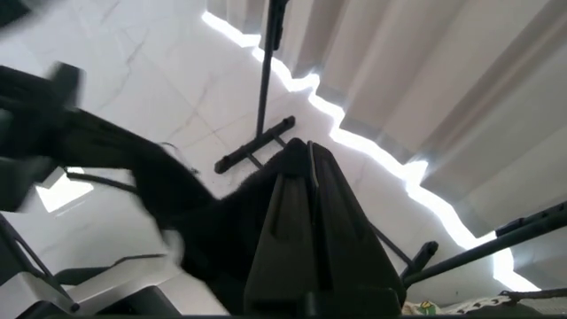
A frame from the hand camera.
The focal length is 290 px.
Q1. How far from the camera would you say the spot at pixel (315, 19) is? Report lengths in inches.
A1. 48.3 in

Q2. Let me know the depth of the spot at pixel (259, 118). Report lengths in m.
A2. 1.011 m

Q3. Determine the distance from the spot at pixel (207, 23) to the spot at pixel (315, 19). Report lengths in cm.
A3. 60.4 cm

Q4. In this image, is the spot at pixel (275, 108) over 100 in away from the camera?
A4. No

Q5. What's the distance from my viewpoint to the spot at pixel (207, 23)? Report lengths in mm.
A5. 1494 mm

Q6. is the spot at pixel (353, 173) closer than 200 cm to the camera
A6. Yes

